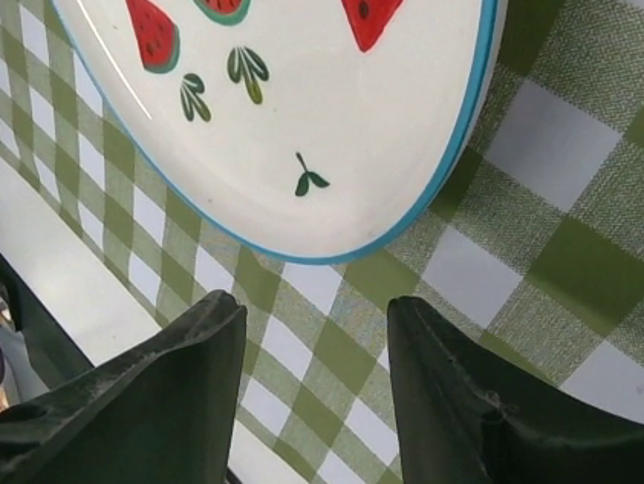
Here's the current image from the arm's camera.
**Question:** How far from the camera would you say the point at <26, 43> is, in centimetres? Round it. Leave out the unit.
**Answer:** 31

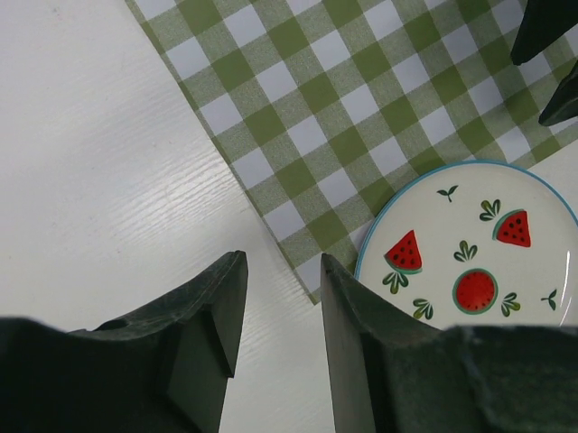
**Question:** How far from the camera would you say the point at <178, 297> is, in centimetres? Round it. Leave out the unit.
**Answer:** 9

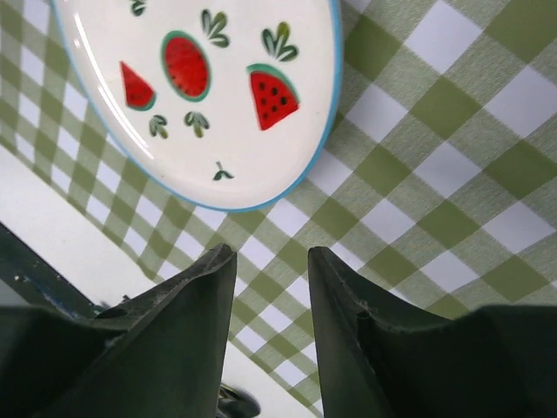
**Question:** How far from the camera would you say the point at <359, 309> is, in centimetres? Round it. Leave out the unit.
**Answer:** 7

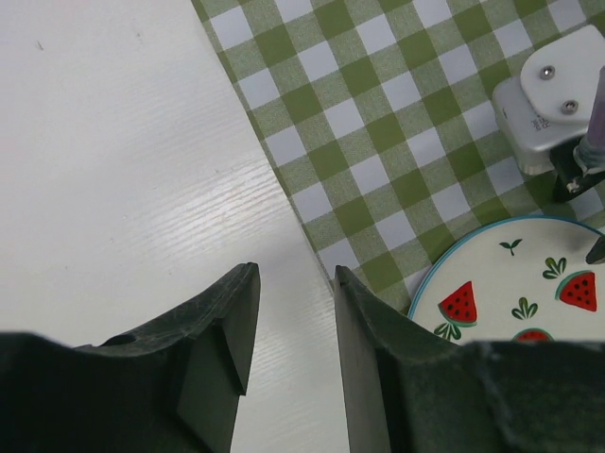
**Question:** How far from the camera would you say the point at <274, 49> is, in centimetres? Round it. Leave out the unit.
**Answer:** 28

